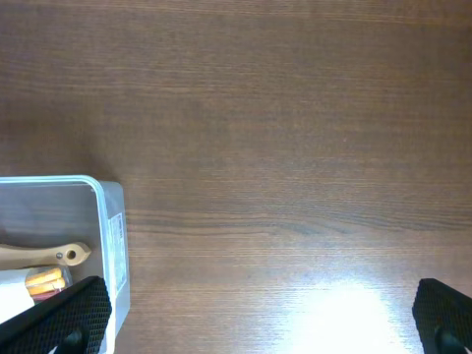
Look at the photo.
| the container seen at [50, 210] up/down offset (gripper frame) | down: 124 mm |
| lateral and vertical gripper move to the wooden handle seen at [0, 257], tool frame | left: 293 mm, down: 161 mm |
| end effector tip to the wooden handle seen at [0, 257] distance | 397 mm |
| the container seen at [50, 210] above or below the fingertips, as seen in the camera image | above |
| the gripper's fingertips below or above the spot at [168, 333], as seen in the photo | above |
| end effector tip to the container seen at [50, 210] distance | 378 mm |
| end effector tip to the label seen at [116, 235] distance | 284 mm |
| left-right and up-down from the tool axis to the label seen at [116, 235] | left: 151 mm, down: 125 mm |
